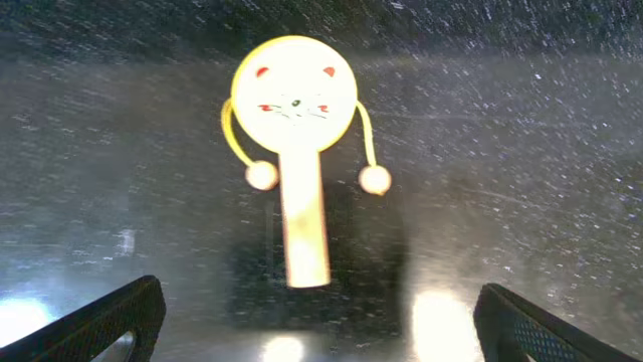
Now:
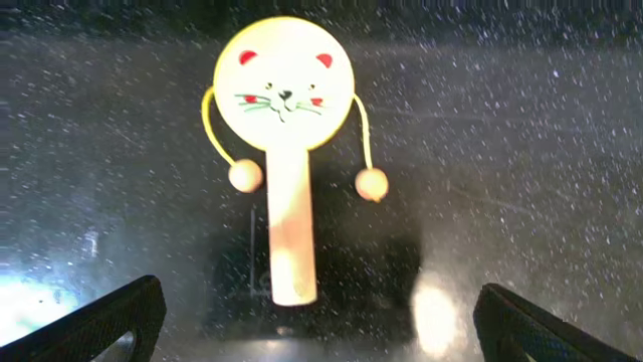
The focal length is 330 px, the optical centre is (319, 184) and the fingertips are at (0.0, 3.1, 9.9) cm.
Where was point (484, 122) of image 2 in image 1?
[475, 121]
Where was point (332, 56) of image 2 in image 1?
[335, 69]
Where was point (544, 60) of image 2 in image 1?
[526, 65]
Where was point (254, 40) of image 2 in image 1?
[266, 57]
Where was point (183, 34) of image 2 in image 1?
[205, 55]
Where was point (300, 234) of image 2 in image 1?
[312, 225]
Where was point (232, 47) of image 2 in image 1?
[247, 63]
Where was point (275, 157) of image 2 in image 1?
[288, 158]
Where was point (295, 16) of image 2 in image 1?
[302, 35]
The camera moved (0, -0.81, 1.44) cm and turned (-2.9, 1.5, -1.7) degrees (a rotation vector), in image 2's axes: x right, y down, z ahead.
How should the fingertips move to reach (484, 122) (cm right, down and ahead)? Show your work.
In image 1: (475, 121)
Lens distortion: small
Corrected for the turn = (475, 121) rotated by (2.9, -1.5, 1.7) degrees = (468, 109)
Parallax in x = 468 - 484 = -16 px
Pixels from centre = 468 - 319 = 149 px
Depth = (focal length · move right - pixels from centre · move ahead) / parallax = (330 · 0 - 149 · 1.44) / (-16) = (0 - 214.56) / (-16) = -214.56 / (-16) = 13.4 cm
Right of the camera = (x - centre x) · depth / focal length = (484 - 319) · 13.4 / 330 = 6.7 cm
Down from the camera = (y - centre y) · depth / focal length = (122 - 184) · 13.4 / 330 = -2.5 cm
Offset = (right, down, depth) - fingertips = (6.7, -2.5, 13.4) - (0.0, 3.1, 9.9) = (6.7, -5.6, 3.5) cm
Between the fingers? no
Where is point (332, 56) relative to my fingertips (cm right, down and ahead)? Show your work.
In image 1: (335, 69)
Lens distortion: small
Corrected for the turn = (335, 69) rotated by (2.9, -1.5, 1.7) degrees = (330, 50)
Parallax in y = 50 - 56 = -6 px, too small to triangulate
Depth ≈ 11.8 cm
Right of the camera = (x - centre x) · depth / focal length = (332 - 319) · 11.8 / 330 = 0.5 cm
Down from the camera = (y - centre y) · depth / focal length = (56 - 184) · 11.8 / 330 = -4.6 cm
Offset = (right, down, depth) - fingertips = (0.5, -4.6, 11.8) - (0.0, 3.1, 9.9) = (0.5, -7.7, 1.9) cm
Between the fingers? no
